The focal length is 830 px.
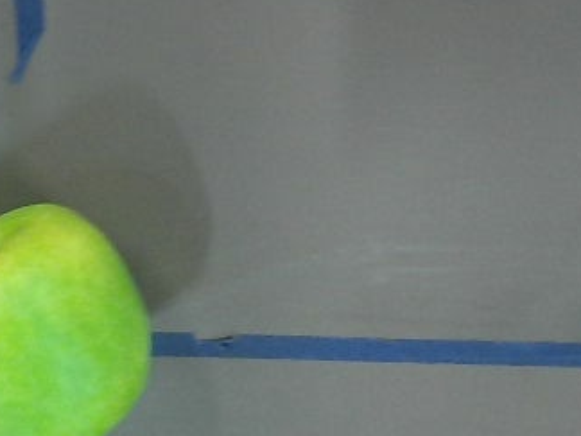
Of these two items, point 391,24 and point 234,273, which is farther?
point 234,273

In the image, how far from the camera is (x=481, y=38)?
0.28 meters

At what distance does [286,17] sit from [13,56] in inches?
3.67

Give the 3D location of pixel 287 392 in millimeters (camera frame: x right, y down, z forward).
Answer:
(-1, 66, 321)

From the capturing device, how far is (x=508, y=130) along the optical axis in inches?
11.45

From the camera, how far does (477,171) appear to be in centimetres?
29.5

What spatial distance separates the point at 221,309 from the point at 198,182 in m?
0.05

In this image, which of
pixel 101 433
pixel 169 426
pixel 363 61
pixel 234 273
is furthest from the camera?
pixel 169 426

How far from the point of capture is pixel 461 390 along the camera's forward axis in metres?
0.32

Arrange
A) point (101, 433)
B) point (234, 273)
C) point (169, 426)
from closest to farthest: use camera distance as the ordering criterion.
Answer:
point (101, 433), point (234, 273), point (169, 426)

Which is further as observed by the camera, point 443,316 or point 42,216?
point 443,316

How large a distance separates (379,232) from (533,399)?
0.294 feet

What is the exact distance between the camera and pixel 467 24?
278 mm

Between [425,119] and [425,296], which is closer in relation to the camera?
[425,119]

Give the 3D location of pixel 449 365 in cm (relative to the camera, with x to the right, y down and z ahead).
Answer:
(5.8, 5.4, 32.0)

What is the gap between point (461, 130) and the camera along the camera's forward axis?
0.29m

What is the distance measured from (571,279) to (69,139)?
18.5 centimetres

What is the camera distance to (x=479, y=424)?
1.079 ft

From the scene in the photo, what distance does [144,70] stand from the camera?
27.8cm

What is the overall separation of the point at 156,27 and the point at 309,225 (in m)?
0.09

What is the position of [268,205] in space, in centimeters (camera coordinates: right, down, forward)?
(-0.8, -0.4, 29.6)

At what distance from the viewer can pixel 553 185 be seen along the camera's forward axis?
0.30m

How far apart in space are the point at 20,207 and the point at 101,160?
34mm
